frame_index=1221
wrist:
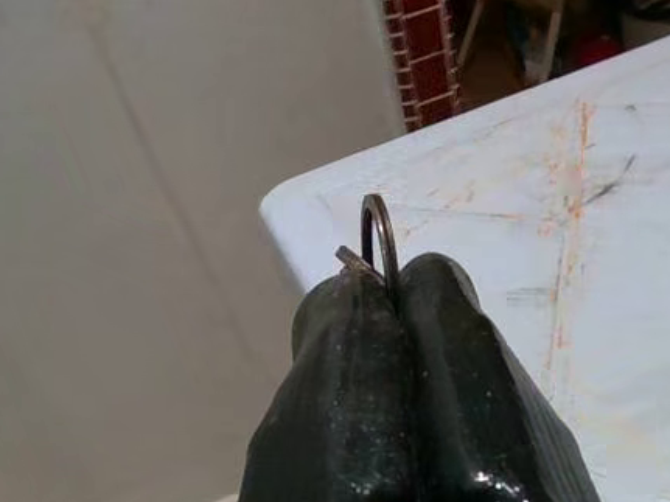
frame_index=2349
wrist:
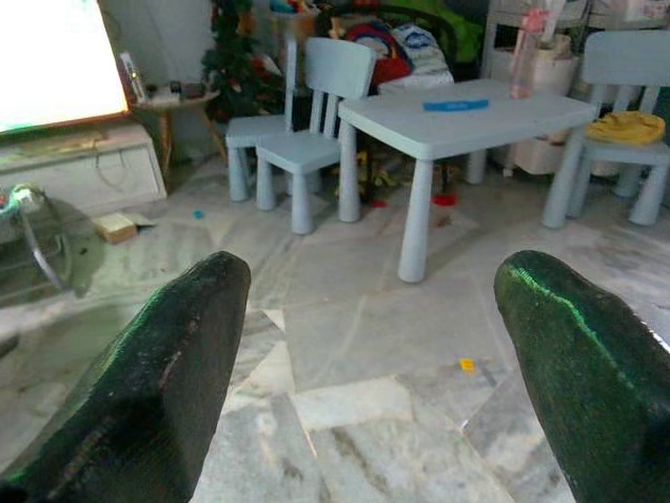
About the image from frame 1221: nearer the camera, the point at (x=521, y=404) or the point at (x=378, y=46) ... point at (x=521, y=404)
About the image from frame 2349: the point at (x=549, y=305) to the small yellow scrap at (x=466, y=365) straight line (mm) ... 1088
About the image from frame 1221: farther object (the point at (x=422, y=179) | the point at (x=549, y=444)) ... point at (x=422, y=179)
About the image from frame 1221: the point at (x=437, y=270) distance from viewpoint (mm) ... 88
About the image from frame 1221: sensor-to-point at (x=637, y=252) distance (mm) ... 250
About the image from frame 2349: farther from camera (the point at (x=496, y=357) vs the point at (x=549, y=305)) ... point at (x=496, y=357)
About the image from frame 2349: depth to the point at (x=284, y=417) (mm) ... 978
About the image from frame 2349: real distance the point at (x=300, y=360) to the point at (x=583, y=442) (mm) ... 1075
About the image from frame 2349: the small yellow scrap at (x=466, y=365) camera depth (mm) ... 1091
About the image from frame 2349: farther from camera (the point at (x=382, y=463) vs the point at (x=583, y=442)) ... point at (x=382, y=463)
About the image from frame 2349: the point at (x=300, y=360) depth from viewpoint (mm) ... 1109
